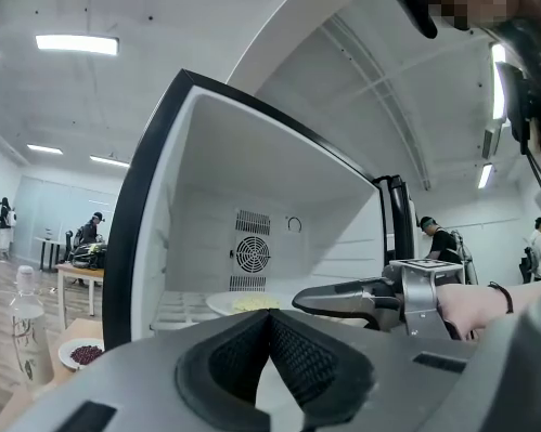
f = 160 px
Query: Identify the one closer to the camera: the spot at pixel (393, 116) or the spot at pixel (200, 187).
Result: spot at pixel (200, 187)
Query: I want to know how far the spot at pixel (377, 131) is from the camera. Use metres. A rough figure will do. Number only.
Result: 2.6
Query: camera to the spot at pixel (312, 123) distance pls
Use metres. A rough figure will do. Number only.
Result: 2.6
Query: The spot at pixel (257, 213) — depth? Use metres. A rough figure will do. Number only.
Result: 0.4
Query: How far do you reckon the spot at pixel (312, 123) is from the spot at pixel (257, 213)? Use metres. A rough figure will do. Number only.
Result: 2.9
